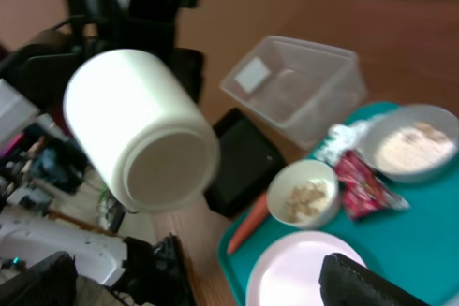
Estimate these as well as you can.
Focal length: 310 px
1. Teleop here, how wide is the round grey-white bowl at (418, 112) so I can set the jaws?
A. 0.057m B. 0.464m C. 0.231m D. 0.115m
D
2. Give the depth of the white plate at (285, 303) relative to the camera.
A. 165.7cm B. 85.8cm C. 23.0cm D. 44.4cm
D
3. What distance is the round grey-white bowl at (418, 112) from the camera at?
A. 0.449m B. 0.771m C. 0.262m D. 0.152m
A
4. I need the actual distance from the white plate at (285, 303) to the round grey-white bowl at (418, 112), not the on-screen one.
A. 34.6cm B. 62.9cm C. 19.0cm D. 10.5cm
A
